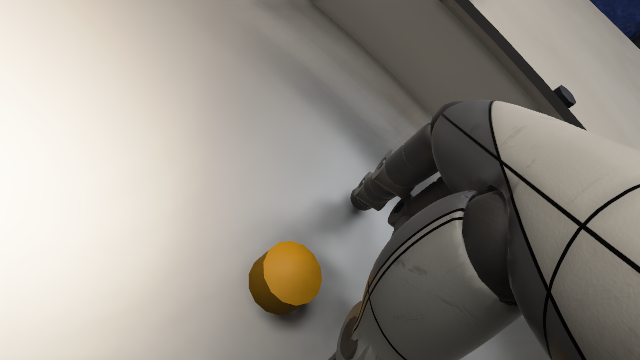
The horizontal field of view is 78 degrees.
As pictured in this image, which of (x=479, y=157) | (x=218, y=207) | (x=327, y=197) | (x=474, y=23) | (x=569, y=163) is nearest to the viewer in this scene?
(x=569, y=163)

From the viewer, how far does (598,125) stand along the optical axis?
1.985 ft

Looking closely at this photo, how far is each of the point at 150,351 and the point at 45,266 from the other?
4.6cm

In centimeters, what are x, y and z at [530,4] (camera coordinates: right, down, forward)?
(41.1, -34.3, 76.8)

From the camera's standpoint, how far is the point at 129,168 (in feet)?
0.55

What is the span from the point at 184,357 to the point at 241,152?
0.326ft

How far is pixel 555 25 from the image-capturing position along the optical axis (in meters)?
0.79

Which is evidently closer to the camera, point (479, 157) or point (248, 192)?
point (479, 157)

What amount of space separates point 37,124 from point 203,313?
100 mm

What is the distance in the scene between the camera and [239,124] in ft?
0.69

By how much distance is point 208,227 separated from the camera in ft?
0.57

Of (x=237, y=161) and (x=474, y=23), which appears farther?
(x=474, y=23)

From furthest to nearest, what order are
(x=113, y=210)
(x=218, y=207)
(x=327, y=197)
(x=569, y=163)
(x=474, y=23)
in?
1. (x=474, y=23)
2. (x=327, y=197)
3. (x=218, y=207)
4. (x=113, y=210)
5. (x=569, y=163)

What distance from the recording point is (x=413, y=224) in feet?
0.31

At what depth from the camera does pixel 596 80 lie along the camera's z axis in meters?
0.74

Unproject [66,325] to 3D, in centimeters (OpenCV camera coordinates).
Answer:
(-8.4, 4.8, 13.0)

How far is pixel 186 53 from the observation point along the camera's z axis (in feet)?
0.71

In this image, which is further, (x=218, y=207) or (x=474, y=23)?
(x=474, y=23)

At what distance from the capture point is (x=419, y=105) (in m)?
0.31

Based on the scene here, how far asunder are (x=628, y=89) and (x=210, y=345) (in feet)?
3.38

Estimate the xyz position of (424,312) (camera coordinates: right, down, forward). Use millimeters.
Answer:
(23, 29, 87)

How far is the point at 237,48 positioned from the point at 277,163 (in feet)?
0.27
